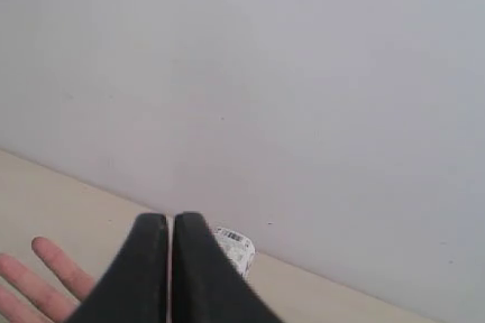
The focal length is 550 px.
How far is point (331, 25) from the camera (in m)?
0.638
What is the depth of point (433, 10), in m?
0.593
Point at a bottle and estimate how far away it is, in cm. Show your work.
Position in the image: (237, 247)
Edges: (223, 227), (250, 265)
Size in the image = sqrt((250 - 223)**2 + (265 - 227)**2) = 47 px
Physical size ~ 5.3 cm
Depth = focal length * physical size / size in the image = 550 * 5.3 / 47 = 62.0 cm
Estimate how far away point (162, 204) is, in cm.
79.2
